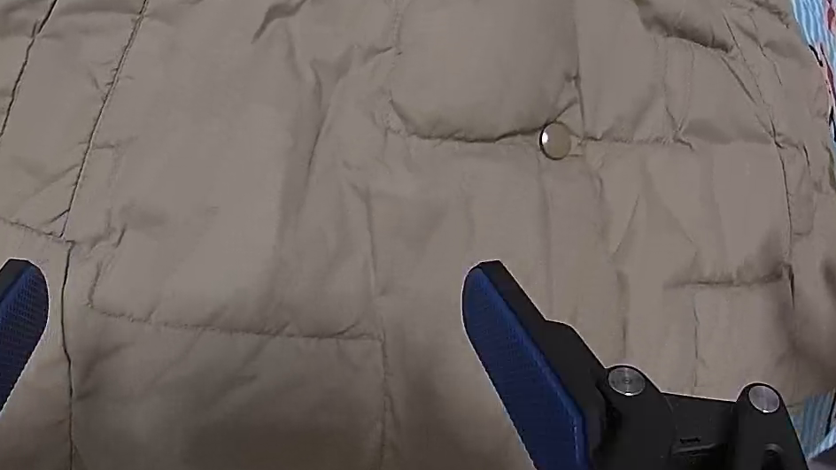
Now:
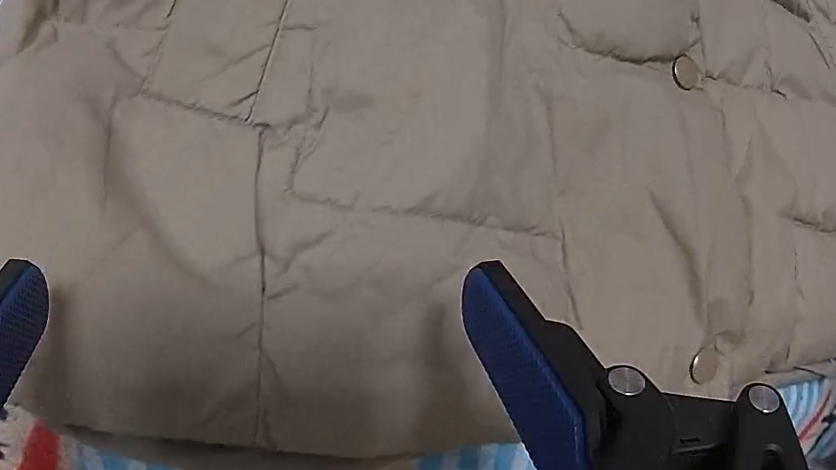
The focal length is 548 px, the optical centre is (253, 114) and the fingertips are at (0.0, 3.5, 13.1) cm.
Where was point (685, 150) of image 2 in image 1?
[544, 231]
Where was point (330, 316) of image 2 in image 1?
[127, 417]
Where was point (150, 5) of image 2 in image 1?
out of view
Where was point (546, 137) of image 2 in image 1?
[366, 236]
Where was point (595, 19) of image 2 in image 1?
[430, 103]
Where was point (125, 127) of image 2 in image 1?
out of view
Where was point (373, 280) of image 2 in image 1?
[165, 387]
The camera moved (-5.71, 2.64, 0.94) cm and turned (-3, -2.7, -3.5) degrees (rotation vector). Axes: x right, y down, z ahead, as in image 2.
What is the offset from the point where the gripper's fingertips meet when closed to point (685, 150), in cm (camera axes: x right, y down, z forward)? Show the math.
In image 1: (544, 231)
Lens distortion: too large to triangulate
Depth by eye: about 16.5 cm
Right of the camera: about 17.0 cm
Down from the camera: about 1.4 cm
From the fingertips = (right, down, depth) - fingertips = (17.0, 1.4, 16.5) - (0.0, 3.5, 13.1) = (17.0, -2.1, 3.4) cm
Is that point where the fingertips would close? no
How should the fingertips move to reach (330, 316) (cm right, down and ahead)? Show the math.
In image 1: (127, 417)
Lens distortion: too large to triangulate
Depth by eye: about 14.0 cm
Right of the camera: about 2.1 cm
Down from the camera: about 5.5 cm
From the fingertips = (right, down, depth) - fingertips = (2.1, 5.5, 14.0) - (0.0, 3.5, 13.1) = (2.1, 2.0, 0.9) cm
Is that point where the fingertips would close? no
